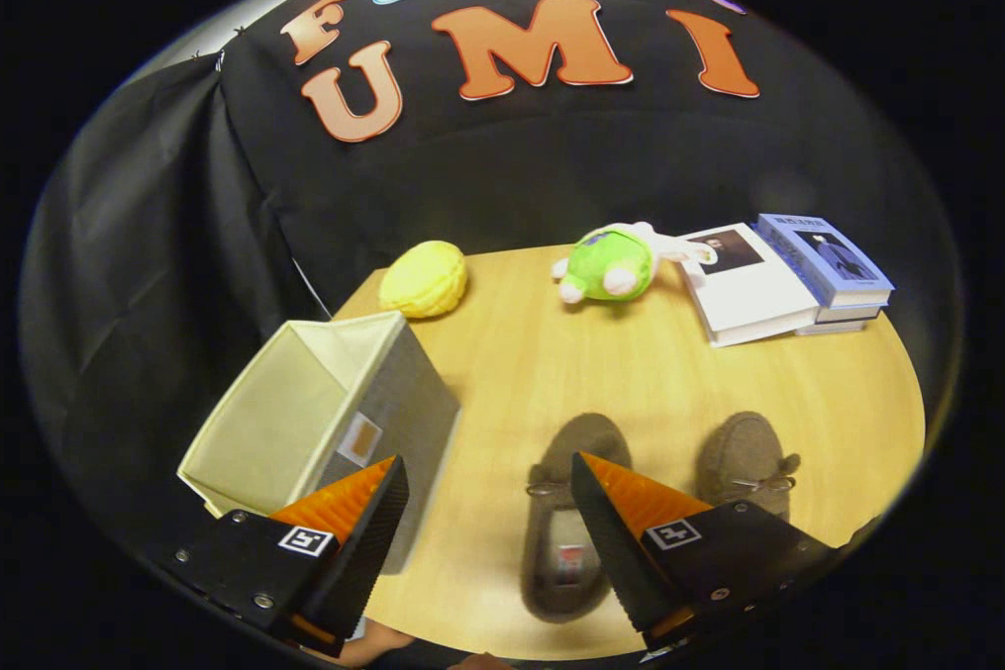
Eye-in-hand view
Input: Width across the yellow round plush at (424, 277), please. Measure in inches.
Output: 5.9 inches
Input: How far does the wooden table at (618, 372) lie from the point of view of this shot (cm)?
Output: 36.6 centimeters
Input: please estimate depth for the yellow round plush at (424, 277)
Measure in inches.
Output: 20.2 inches
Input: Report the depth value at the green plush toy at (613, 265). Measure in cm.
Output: 38.2 centimeters
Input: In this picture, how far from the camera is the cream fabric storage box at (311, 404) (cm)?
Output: 36.9 centimeters
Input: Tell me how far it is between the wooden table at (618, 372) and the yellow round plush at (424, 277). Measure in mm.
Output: 337 millimeters
